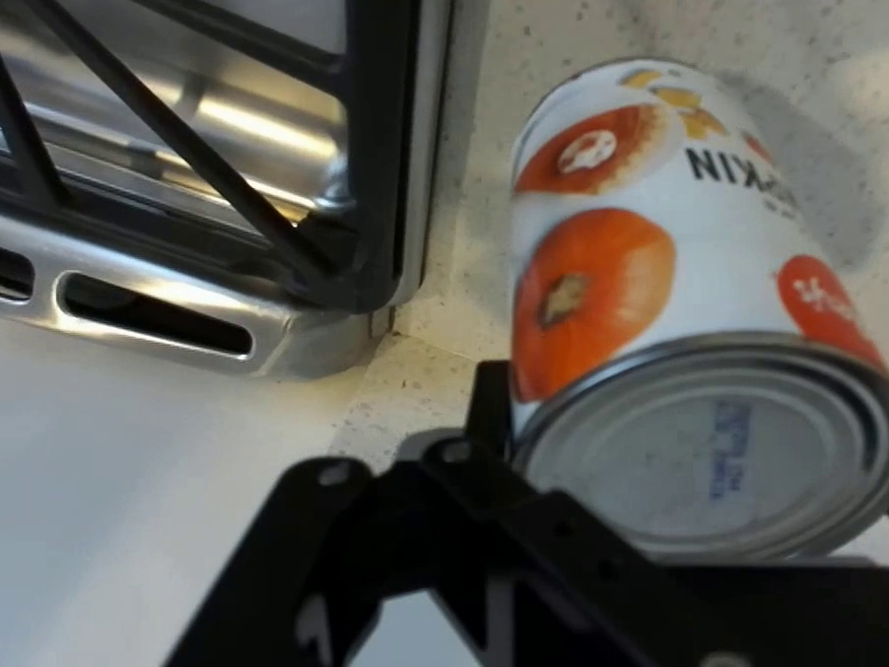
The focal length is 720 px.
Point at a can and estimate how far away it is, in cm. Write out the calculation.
Position in the image: (713, 409)
Edges: (513, 419), (818, 248)
Apparent size = sqrt((818 - 513)**2 + (419 - 248)**2) = 350 px
Actual size ~ 6.7 cm
Depth = focal length * actual size / apparent size = 720 * 6.7 / 350 = 13.8 cm
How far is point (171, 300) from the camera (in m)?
0.324
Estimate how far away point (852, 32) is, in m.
0.219
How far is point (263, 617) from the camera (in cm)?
8.3
